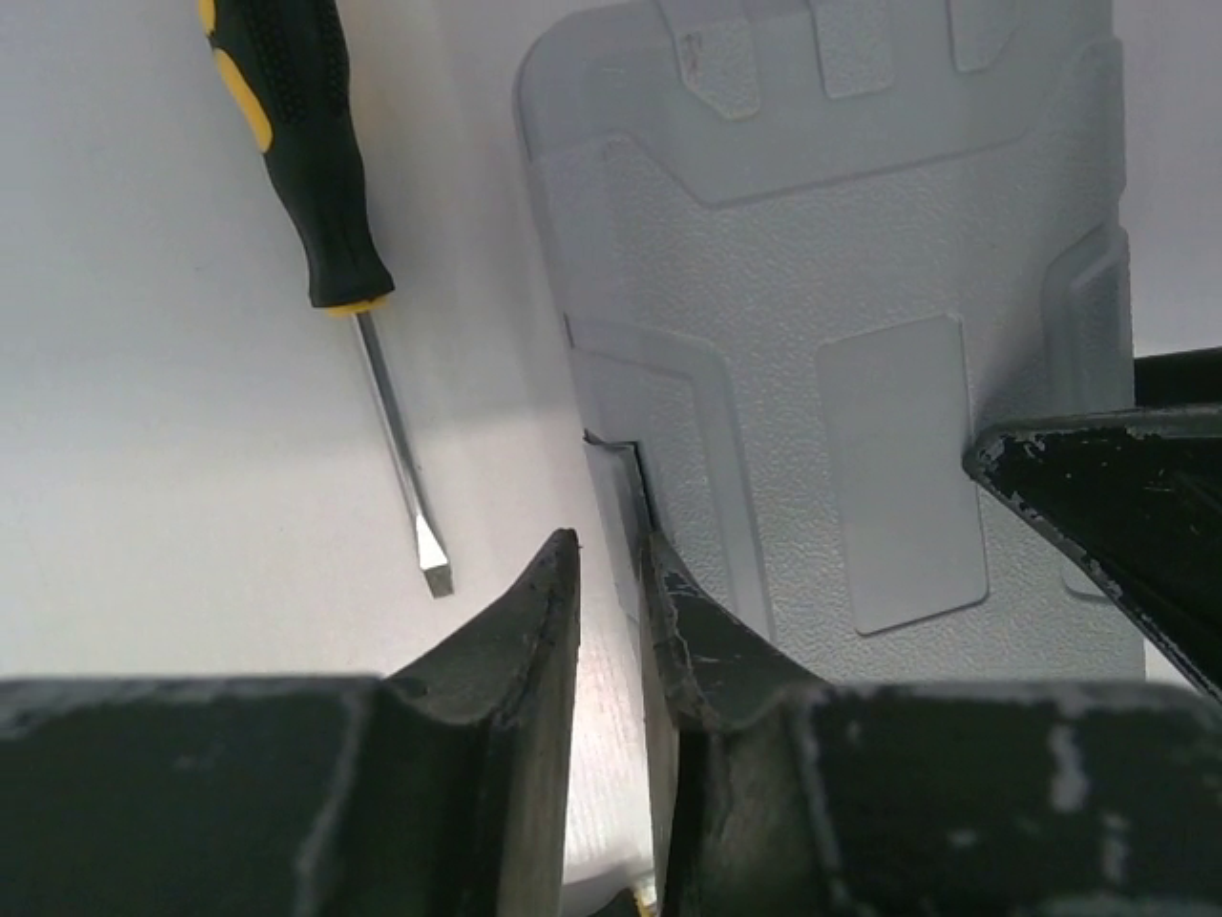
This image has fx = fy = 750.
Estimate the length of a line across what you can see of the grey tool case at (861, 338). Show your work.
Physical span ≈ 11.7 cm
Endpoints: (570, 349), (1129, 329)
Span in pixels = sqrt((1129 - 570)^2 + (349 - 329)^2) = 559 px
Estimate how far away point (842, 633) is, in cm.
15.8
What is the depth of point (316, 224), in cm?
15.2
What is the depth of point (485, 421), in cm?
18.3
